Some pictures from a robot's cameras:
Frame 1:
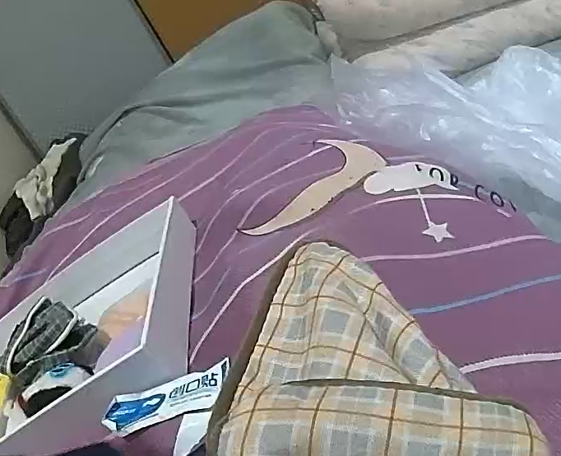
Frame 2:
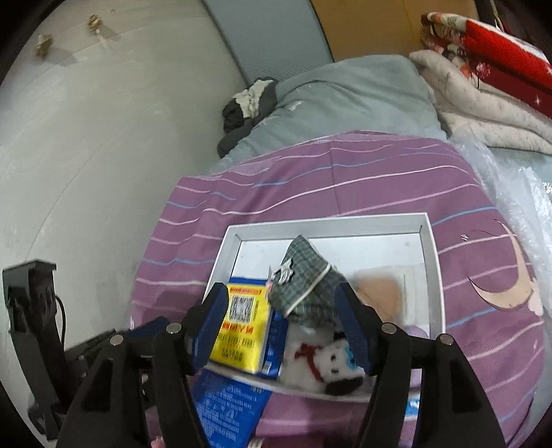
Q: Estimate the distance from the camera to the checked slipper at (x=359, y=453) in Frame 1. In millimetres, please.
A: 84 millimetres.
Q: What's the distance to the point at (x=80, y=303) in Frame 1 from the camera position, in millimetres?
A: About 449 millimetres.
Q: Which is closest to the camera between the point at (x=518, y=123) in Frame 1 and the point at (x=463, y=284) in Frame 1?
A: The point at (x=463, y=284) in Frame 1 is closer to the camera.
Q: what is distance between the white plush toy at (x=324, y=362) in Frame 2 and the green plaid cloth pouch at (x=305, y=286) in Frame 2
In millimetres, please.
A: That's roughly 75 millimetres.
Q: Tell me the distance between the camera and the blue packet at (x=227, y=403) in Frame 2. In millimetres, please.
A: Its depth is about 165 millimetres.
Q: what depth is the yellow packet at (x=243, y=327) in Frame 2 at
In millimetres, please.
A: Maybe 216 millimetres.
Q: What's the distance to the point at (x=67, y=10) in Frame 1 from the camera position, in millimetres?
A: Looks like 1092 millimetres.
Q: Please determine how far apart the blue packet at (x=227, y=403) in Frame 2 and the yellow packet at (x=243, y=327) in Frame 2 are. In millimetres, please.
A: approx 93 millimetres
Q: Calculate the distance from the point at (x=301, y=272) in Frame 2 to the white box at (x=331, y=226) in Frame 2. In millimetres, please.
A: The distance is about 78 millimetres.
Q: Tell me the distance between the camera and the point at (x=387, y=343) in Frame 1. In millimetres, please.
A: Approximately 109 millimetres.
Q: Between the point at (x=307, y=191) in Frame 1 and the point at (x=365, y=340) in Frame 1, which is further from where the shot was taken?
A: That's the point at (x=307, y=191) in Frame 1.
